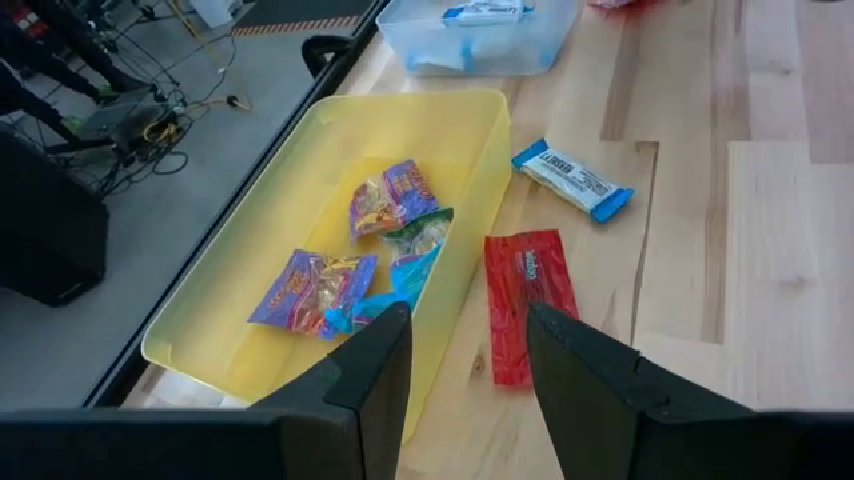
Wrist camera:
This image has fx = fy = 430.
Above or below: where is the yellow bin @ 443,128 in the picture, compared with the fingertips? above
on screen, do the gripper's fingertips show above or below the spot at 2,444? above
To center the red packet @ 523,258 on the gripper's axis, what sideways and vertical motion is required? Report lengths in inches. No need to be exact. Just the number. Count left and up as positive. -2, -2
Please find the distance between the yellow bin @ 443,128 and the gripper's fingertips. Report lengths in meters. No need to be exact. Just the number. 0.28
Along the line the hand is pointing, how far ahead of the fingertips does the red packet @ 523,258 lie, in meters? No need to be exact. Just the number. 0.18
